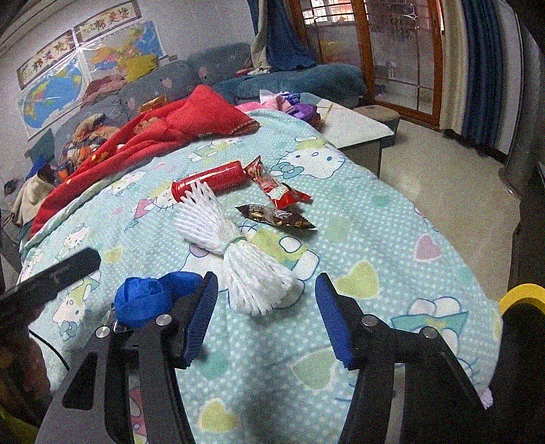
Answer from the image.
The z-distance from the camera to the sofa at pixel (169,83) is 1879 mm.
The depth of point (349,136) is 625 mm.
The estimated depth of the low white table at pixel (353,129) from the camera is 656 mm.
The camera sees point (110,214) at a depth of 305 mm.
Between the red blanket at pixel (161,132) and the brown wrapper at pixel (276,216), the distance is 381 mm.
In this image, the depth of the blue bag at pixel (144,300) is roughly 136 mm.
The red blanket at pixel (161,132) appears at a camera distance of 410 mm.
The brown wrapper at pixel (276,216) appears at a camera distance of 198 mm.
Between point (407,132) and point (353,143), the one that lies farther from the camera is point (407,132).
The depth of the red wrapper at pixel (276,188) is 230 mm.
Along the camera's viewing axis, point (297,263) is 175 mm out.
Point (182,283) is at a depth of 151 mm.
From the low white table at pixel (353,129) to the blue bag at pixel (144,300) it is 740 mm.
